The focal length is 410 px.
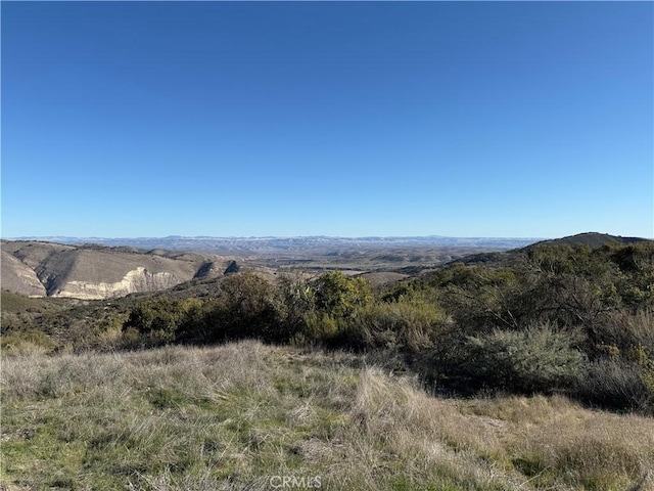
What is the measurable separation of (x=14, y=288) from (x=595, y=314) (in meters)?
91.3

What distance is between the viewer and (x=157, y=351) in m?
10.6

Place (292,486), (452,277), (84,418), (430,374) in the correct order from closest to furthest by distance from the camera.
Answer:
(292,486)
(84,418)
(430,374)
(452,277)

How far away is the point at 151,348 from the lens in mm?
12367

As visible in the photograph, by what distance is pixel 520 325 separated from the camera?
30.3ft

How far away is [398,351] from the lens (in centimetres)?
1030

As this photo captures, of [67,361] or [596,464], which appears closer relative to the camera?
[596,464]

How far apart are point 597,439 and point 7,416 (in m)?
7.54

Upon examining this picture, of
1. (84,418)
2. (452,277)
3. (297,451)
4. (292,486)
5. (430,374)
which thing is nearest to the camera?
(292,486)

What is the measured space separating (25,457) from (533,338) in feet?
26.2

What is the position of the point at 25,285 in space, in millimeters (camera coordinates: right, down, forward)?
(-57879, 7737, 77750)

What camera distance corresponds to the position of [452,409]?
247 inches

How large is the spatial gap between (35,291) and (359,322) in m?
87.4

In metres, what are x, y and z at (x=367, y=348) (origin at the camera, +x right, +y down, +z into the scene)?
(1.07, 2.72, 10.74)

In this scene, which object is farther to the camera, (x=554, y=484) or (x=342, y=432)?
(x=342, y=432)

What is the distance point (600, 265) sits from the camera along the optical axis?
1200 cm

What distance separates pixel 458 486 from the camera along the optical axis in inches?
144

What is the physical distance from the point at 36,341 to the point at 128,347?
768 centimetres

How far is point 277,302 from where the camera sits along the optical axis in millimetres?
13539

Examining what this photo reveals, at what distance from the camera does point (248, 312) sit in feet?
44.9

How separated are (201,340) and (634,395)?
1173 cm

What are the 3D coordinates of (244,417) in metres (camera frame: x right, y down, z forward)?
(-1.10, 2.31, 5.44)
